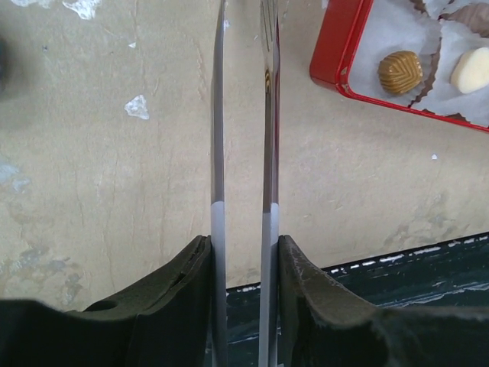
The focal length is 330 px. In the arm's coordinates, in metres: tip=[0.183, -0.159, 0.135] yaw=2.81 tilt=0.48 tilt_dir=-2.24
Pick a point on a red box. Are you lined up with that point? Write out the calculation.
Red box: at (338, 26)
Spot straight below the gripper: (226, 160)
Gap right in the image ≈ 0.071 m
Gap up in the image ≈ 0.096 m
Image right, in the arm's axes = (cos(yaw), sin(yaw)) = (cos(2.81), sin(2.81)) = (-0.946, 0.326)
Image up, in the arm's axes = (-sin(yaw), cos(yaw)) = (-0.326, -0.946)
Move = gap right * image right + gap up * image up = 0.071 * (-0.946, 0.326) + 0.096 * (-0.326, -0.946) = (-0.098, -0.068) m
Goal = tip + move = (0.183, -0.159) + (-0.098, -0.068) = (0.085, -0.227) m
Length of the move = sqrt((-0.098)^2 + (-0.068)^2) = 0.119 m
Lined up (within 0.02 m)? 0.119 >= 0.02, so no
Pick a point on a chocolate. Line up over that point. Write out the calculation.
Chocolate: at (400, 69)
Spot straight below the gripper: (226, 160)
Gap right in the image ≈ 0.127 m
Gap up in the image ≈ 0.071 m
Image right, in the arm's axes = (cos(yaw), sin(yaw)) = (cos(2.81), sin(2.81)) = (-0.946, 0.326)
Image up, in the arm's axes = (-sin(yaw), cos(yaw)) = (-0.326, -0.946)
Move = gap right * image right + gap up * image up = 0.127 * (-0.946, 0.326) + 0.071 * (-0.326, -0.946) = (-0.143, -0.026) m
Goal = tip + move = (0.183, -0.159) + (-0.143, -0.026) = (0.040, -0.185) m
Length of the move = sqrt((-0.143)^2 + (-0.026)^2) = 0.145 m
Already lined up (within 0.02 m)? 0.145 >= 0.02, so no
